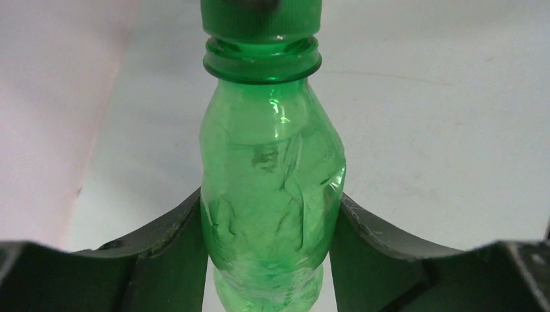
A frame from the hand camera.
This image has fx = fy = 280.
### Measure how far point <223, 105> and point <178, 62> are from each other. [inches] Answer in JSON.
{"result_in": 18.6}

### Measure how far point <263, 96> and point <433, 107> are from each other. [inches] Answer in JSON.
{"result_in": 10.4}

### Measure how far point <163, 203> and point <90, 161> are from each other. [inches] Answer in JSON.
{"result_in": 10.4}

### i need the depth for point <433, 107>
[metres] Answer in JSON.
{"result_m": 0.276}

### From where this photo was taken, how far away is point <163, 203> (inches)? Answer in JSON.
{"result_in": 17.8}

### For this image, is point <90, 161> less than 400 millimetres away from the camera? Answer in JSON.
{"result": false}

